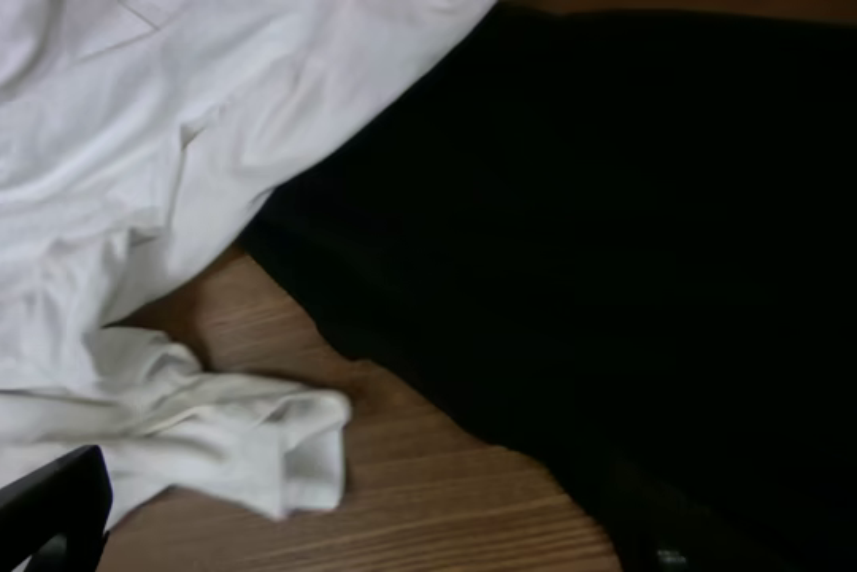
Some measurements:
> After a horizontal flip (left swapped with right), which half of the image would the part of the white cloth @ (91, 127) be in, left or right?
right
> To slide the white cloth @ (91, 127) toward the centre of the photo, which side of it should you push on, left or right?
left
